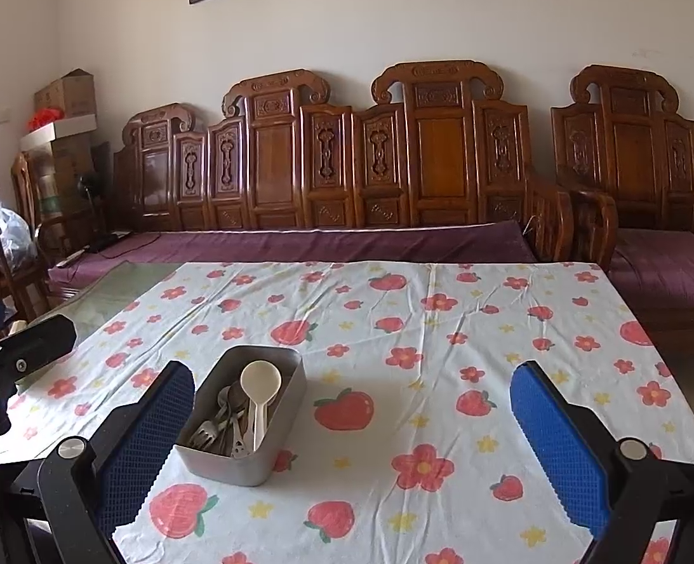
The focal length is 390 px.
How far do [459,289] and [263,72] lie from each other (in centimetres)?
135.6

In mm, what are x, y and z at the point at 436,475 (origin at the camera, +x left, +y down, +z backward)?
(-98, 216, -390)

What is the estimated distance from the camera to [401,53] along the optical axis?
136.4 centimetres

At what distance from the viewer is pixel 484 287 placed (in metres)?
0.77

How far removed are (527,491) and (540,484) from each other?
0.057 ft

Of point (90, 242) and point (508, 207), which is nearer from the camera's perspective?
point (508, 207)

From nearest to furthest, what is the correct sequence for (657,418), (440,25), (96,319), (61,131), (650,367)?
(657,418), (650,367), (96,319), (440,25), (61,131)

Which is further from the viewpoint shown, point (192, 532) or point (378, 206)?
point (378, 206)

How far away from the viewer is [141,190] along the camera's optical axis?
1866 mm

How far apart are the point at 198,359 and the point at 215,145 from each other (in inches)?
53.10

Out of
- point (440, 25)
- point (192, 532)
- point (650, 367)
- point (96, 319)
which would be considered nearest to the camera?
point (192, 532)

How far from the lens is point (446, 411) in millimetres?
479

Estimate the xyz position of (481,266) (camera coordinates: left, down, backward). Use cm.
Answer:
(-30.5, -3.3, -85.4)

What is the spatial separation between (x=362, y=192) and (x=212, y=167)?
738 mm

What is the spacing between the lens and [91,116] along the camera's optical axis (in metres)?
1.74

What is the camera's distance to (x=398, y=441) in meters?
0.45

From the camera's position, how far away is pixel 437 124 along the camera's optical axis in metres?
1.40

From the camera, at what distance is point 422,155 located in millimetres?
1439

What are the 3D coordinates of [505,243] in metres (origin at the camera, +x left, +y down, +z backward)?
(-0.529, -0.123, -1.228)

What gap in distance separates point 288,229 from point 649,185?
5.005 feet

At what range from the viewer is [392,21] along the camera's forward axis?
4.315 feet

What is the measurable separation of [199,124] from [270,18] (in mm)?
618
